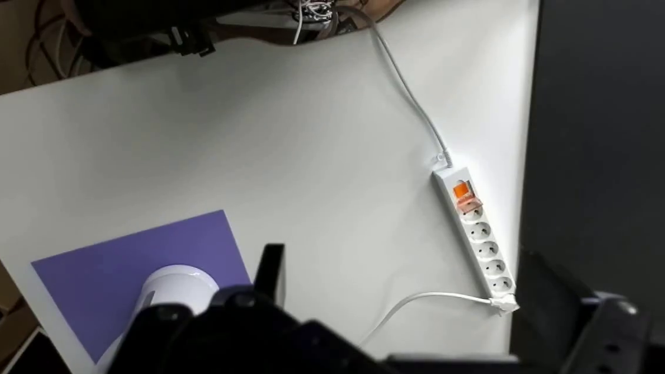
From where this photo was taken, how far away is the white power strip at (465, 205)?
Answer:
74.0 cm
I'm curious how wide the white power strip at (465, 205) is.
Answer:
5.2 cm
